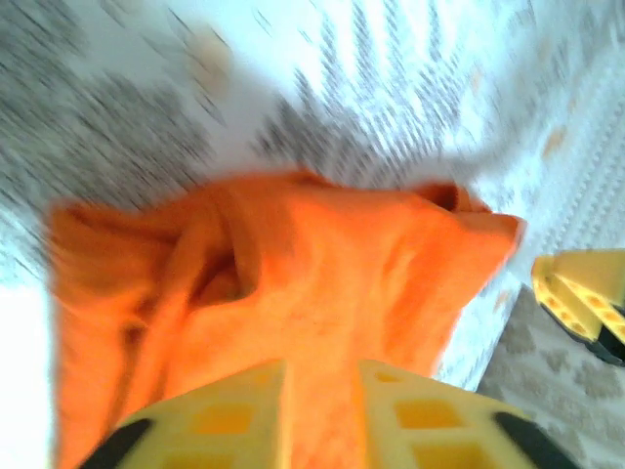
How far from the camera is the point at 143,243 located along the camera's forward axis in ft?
0.32

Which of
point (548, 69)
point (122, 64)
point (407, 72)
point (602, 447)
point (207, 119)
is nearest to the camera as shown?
point (122, 64)

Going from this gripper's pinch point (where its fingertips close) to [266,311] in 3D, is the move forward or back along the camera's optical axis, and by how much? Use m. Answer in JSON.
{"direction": "forward", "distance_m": 0.032}

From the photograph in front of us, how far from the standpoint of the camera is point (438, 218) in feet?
0.66

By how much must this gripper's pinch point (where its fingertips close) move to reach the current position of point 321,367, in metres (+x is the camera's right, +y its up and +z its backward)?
(0.001, -0.032, -0.097)

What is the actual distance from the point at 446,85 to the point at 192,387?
19.2cm

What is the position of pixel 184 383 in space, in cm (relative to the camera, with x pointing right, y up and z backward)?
(-4.0, -4.5, -11.5)

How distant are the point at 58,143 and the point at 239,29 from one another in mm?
58

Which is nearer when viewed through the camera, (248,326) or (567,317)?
(248,326)

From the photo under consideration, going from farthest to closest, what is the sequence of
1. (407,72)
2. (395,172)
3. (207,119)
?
(395,172) > (407,72) > (207,119)

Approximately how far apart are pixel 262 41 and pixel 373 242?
87 mm

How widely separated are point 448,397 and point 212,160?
93 millimetres

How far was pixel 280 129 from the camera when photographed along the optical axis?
135 millimetres

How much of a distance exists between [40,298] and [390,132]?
0.15 meters

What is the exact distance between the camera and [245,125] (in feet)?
0.40

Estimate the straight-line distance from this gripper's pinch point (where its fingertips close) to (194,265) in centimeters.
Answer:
4.4

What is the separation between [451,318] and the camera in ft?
0.83

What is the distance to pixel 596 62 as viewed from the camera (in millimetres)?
431

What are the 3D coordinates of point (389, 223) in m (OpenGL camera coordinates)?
(0.032, 0.005, -0.165)

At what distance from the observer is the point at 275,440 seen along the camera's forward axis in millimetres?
61

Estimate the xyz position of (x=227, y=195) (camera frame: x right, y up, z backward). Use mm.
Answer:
(-26, 11, -110)

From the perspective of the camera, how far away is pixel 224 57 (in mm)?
109

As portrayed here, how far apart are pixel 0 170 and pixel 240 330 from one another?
0.246ft

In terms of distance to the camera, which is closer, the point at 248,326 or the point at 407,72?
the point at 248,326

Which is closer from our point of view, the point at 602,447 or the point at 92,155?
the point at 92,155

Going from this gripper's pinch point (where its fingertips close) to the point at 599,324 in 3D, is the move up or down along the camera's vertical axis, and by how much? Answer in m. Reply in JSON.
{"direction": "down", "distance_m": 0.026}

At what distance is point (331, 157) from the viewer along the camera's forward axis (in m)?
0.16
